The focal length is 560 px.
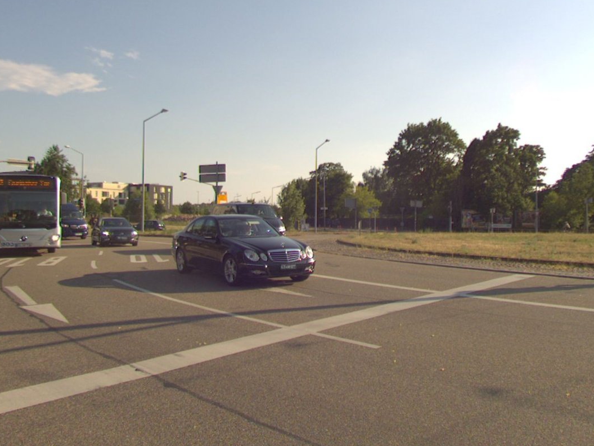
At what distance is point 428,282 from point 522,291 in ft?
6.78

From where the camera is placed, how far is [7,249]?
2238 cm

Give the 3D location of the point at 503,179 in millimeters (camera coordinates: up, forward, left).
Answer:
(5921, 78933, -29154)

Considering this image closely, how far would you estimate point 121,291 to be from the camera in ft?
34.8

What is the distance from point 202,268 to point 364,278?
3.61m

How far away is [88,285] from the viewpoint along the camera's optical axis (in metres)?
11.7

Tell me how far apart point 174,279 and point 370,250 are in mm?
10109

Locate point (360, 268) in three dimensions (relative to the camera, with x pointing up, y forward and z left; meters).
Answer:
(-1.17, 14.89, -1.67)

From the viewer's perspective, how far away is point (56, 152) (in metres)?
73.0

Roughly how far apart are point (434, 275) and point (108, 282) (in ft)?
24.3

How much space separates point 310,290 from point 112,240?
1990 centimetres

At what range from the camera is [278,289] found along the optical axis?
10.7 m

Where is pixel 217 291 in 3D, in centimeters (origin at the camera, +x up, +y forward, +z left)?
(-125, 1068, 151)

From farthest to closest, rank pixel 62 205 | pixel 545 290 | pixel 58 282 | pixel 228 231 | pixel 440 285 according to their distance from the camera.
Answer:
pixel 62 205, pixel 228 231, pixel 58 282, pixel 440 285, pixel 545 290

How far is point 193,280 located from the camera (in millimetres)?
12576

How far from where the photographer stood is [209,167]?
38.3 metres

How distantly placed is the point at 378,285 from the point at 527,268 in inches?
198

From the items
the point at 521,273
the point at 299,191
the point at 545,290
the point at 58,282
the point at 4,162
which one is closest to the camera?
the point at 545,290

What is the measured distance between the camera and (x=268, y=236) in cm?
1265

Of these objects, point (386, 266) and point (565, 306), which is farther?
point (386, 266)

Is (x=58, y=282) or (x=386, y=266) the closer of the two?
(x=58, y=282)

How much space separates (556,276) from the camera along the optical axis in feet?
42.3

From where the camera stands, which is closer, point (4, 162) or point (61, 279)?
point (61, 279)
